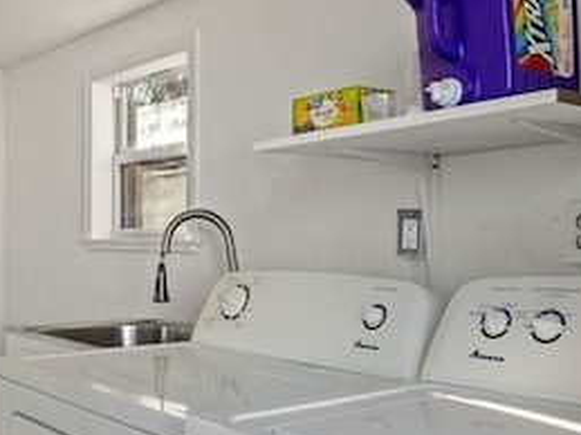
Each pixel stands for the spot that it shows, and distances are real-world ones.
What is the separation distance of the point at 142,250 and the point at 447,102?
1.69 m

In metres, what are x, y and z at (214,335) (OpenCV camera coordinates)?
(-0.21, 0.31, 1.96)

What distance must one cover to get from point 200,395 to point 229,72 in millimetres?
1459

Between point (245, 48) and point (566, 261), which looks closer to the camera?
point (566, 261)

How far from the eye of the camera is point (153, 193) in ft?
9.96

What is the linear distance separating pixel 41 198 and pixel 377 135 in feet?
7.55

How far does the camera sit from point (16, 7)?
2.84 m

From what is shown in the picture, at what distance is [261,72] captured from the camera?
7.86 ft

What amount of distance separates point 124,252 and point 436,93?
1.80 meters

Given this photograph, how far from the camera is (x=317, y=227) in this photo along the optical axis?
7.23ft

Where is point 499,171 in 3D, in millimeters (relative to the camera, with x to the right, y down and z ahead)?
(471, -102, 1825)

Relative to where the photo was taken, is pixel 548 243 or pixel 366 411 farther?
pixel 548 243

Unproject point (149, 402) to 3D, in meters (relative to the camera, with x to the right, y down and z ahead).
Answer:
(-0.24, 0.31, 1.21)

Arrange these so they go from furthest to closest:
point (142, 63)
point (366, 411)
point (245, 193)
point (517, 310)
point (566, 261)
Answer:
1. point (142, 63)
2. point (245, 193)
3. point (566, 261)
4. point (517, 310)
5. point (366, 411)

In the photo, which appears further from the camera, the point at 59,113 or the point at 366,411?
the point at 59,113

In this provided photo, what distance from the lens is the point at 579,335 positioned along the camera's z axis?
1311 mm

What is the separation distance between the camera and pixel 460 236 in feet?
6.17

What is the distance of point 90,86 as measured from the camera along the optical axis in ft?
10.4

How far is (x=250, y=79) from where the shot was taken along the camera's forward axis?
2434 millimetres

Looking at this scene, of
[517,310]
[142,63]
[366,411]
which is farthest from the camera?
[142,63]

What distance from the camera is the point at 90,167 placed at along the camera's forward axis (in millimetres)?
3136

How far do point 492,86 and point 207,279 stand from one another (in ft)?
4.55

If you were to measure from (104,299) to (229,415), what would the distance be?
2.07 metres
